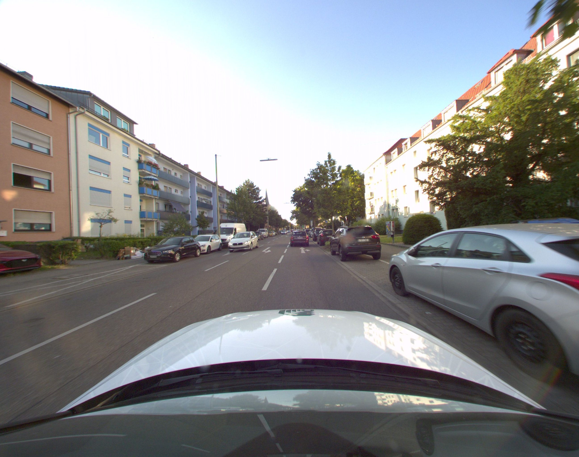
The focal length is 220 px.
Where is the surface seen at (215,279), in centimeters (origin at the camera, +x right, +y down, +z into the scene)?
(-242, 161, 672)

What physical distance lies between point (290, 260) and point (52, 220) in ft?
63.6

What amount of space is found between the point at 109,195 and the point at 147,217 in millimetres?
4837

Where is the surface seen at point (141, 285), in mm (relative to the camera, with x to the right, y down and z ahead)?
(-4541, 1727, 6452)

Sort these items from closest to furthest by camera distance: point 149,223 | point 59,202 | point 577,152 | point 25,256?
point 577,152 < point 25,256 < point 59,202 < point 149,223

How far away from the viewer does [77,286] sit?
6.75m

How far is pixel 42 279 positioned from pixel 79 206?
1475 cm

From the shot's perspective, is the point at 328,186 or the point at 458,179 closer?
the point at 458,179

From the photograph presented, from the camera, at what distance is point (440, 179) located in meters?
11.2

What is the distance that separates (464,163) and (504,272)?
8722mm

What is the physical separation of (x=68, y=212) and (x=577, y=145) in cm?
2955

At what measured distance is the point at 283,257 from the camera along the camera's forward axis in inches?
473

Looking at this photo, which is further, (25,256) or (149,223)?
(149,223)

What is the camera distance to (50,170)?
1650 centimetres

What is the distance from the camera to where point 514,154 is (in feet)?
25.5

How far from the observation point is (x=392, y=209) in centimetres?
3219

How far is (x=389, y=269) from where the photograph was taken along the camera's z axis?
524cm

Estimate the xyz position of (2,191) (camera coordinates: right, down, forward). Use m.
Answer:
(-18.43, -2.21, 13.73)

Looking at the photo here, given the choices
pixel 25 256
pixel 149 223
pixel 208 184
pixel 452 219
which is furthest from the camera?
pixel 208 184

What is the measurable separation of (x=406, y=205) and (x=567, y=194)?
65.9ft

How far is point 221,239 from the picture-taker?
1956 centimetres

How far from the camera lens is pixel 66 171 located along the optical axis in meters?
17.6
